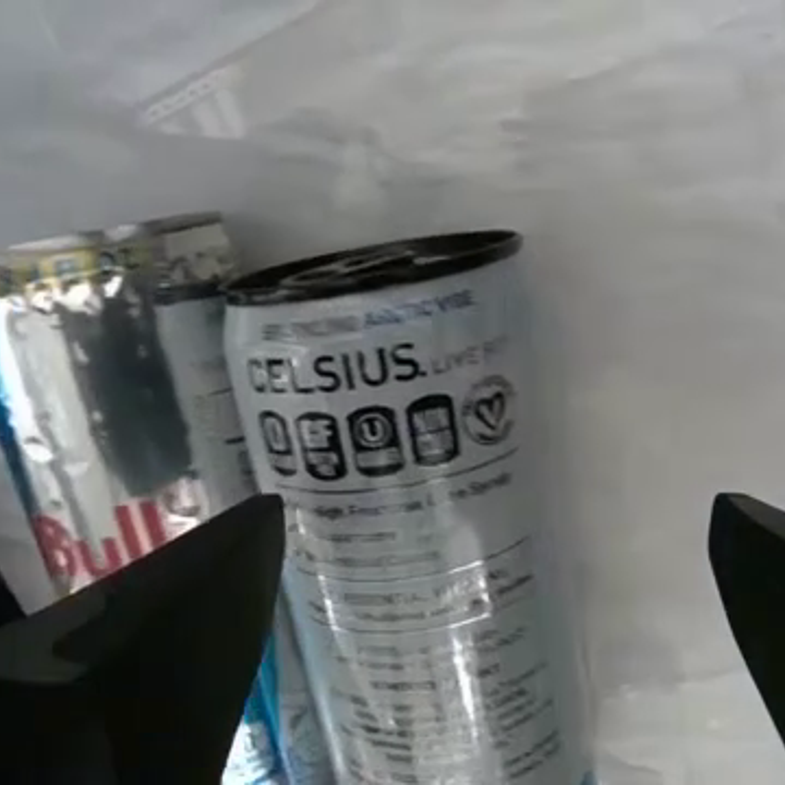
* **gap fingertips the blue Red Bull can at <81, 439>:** 0.072 metres.
